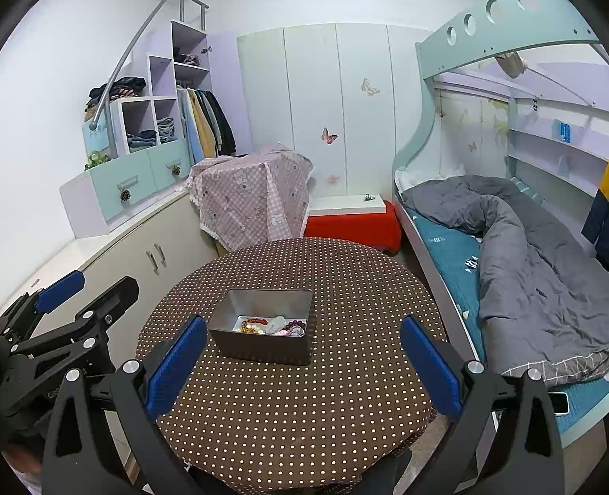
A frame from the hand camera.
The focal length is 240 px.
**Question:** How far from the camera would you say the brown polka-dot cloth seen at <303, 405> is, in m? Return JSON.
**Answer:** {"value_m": 0.26}

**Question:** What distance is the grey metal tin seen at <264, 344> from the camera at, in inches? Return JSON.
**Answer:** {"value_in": 12}

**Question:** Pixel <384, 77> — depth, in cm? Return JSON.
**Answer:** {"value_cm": 139}

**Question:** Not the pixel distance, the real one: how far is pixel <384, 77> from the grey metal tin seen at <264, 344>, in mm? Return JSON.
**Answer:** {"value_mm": 1868}

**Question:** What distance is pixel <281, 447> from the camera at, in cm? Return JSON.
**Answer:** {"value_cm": 21}

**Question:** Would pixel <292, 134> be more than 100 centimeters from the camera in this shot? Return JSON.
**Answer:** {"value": true}

